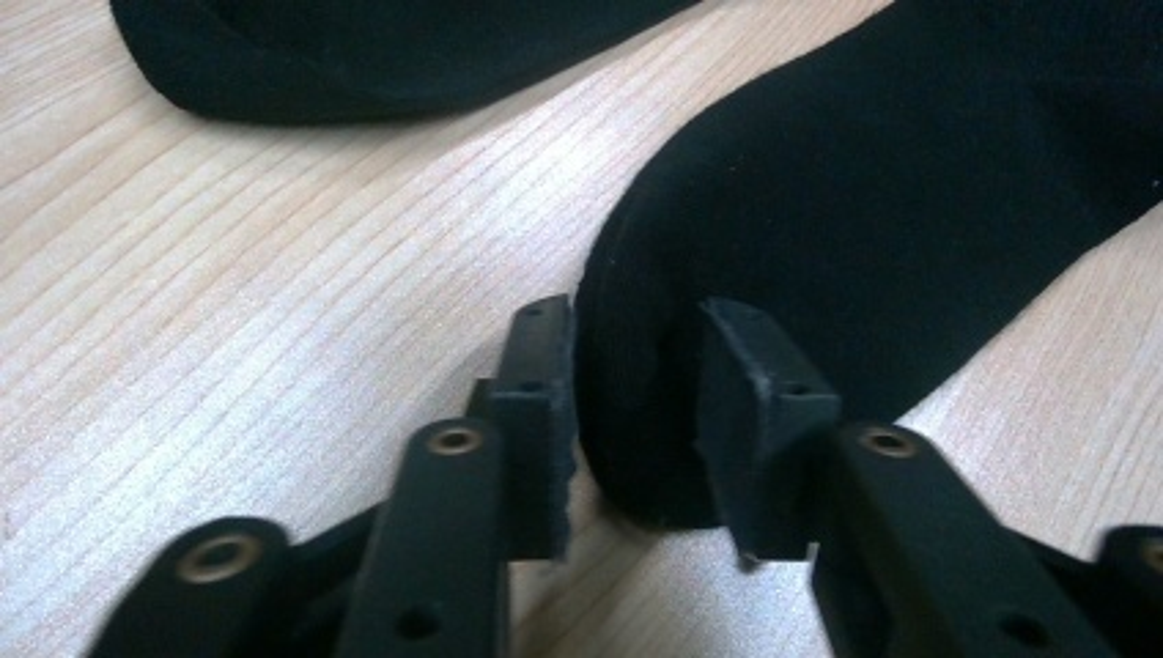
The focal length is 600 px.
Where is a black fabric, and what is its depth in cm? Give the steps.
Location: (879, 198)
Opposite edges: (779, 70), (953, 368)
Apparent size = sqrt((953 - 779)^2 + (368 - 70)^2) = 345 px
True size ≈ 8.2 cm
Depth = focal length * true size / apparent size = 600 * 8.2 / 345 = 14.3 cm
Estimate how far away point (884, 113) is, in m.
0.144
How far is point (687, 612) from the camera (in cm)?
9.9
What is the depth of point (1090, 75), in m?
0.155
